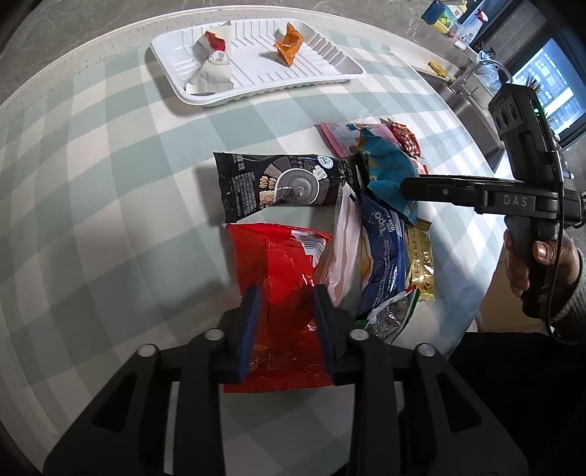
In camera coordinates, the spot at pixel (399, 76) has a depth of 18 inches.
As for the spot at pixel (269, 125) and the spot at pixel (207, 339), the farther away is the spot at pixel (269, 125).
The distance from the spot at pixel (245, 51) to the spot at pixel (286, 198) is 12 inches.
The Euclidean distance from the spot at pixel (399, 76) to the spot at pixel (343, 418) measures 29 inches.
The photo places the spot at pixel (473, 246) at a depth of 13 inches.
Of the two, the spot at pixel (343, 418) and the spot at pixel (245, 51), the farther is the spot at pixel (245, 51).
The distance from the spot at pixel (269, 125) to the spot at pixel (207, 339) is 10 inches.
